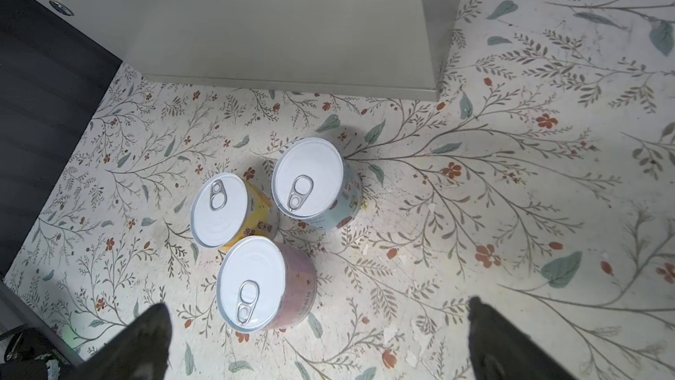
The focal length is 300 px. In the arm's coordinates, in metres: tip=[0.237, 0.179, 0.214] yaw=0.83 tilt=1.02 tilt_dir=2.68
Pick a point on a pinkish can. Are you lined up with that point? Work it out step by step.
Pinkish can: pixel (266, 277)
Spot straight below the gripper: (416, 322)
Offset right in the image ~ -0.114 m
Offset up in the image ~ 0.034 m
Image right, in the arm's axes = (cos(yaw), sin(yaw)) = (cos(0.83), sin(0.83)) = (0.675, 0.738)
Image up, in the arm's axes = (-sin(yaw), cos(yaw)) = (-0.738, 0.675)
Move = offset right * image right + offset up * image up = -0.114 * (0.675, 0.738) + 0.034 * (-0.738, 0.675) = (-0.102, -0.061) m
Goal = tip + move = (0.237, 0.179) + (-0.102, -0.061) = (0.135, 0.118) m
Length of the move = sqrt((-0.102)**2 + (-0.061)**2) = 0.119 m
Lined up (within 0.02 m)? 0.119 >= 0.02, so no
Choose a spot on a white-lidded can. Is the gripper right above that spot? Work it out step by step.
White-lidded can: pixel (233, 212)
Spot straight below the gripper: (416, 322)
Offset right in the image ~ -0.158 m
Offset up in the image ~ 0.094 m
Image right, in the arm's axes = (cos(yaw), sin(yaw)) = (cos(0.83), sin(0.83)) = (0.675, 0.738)
Image up, in the arm's axes = (-sin(yaw), cos(yaw)) = (-0.738, 0.675)
Move = offset right * image right + offset up * image up = -0.158 * (0.675, 0.738) + 0.094 * (-0.738, 0.675) = (-0.176, -0.053) m
Goal = tip + move = (0.237, 0.179) + (-0.176, -0.053) = (0.061, 0.126) m
Length of the move = sqrt((-0.176)**2 + (-0.053)**2) = 0.184 m
Lined up (within 0.02 m)? 0.184 >= 0.02, so no
